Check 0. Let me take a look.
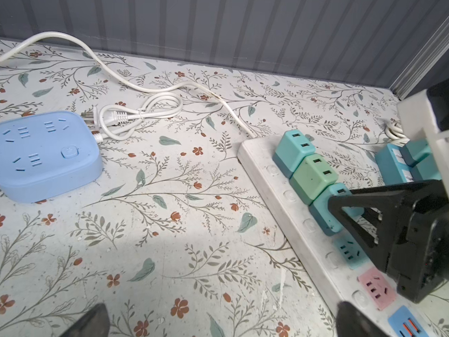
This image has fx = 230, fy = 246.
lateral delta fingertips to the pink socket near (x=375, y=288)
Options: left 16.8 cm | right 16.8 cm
right 16.8 cm
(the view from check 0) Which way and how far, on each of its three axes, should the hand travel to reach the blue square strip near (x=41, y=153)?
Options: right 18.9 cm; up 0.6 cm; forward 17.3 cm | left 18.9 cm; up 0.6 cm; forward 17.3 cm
left 18.9 cm; up 0.6 cm; forward 17.3 cm
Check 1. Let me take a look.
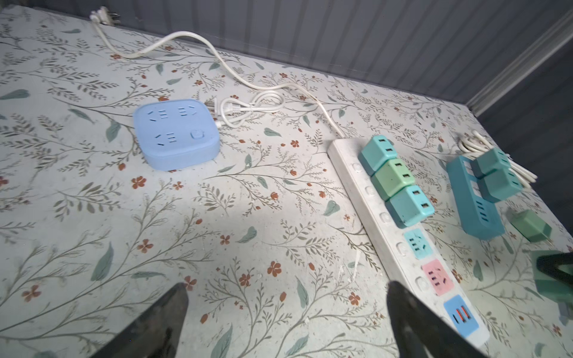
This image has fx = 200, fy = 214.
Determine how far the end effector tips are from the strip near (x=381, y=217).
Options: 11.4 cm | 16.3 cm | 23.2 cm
23.2 cm
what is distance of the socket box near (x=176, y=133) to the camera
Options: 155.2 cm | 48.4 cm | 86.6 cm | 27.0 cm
27.0 cm
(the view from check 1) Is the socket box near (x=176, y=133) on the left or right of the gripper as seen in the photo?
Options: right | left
left
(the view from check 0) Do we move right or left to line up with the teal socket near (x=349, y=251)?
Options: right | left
right
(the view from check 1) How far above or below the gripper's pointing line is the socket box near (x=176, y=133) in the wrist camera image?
up 1.8 cm
